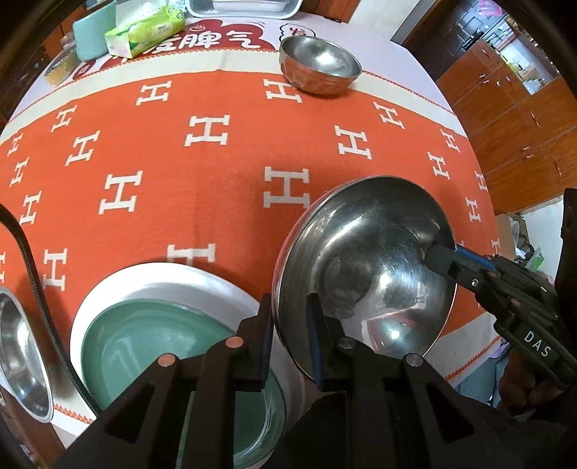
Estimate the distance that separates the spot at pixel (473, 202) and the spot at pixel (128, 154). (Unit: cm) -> 53.4 centimetres
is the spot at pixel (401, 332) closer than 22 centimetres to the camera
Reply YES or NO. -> YES
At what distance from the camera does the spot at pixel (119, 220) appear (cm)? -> 16.8 centimetres
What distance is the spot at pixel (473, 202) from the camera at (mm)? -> 300 millimetres
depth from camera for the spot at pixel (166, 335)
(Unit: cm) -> 13.0 centimetres
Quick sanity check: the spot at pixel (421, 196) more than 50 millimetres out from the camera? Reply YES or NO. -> YES
